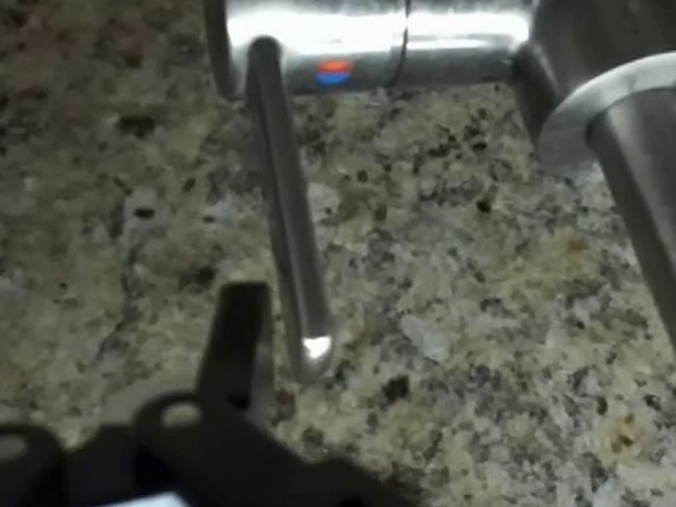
checking depth order, pixel 162,331 or pixel 476,138 nearer the camera?
=> Between pixel 476,138 and pixel 162,331, the nearer to the camera turns out to be pixel 162,331.
Find the depth of pixel 150,327.
=> From the lens, pixel 150,327 is about 9.3 inches away.
I want to know how far pixel 150,327 is from pixel 567,187.
=> The 3D distance between pixel 150,327 and pixel 567,187 comes to 4.7 inches.
Need depth of pixel 233,469 from the camera.
=> The photo places pixel 233,469 at a depth of 4.2 inches.
Depth of pixel 567,187 from the viewer?
=> The range from the camera to pixel 567,187 is 10.8 inches.
Pixel 291,488 — depth?
=> The camera sees pixel 291,488 at a depth of 3.7 inches.
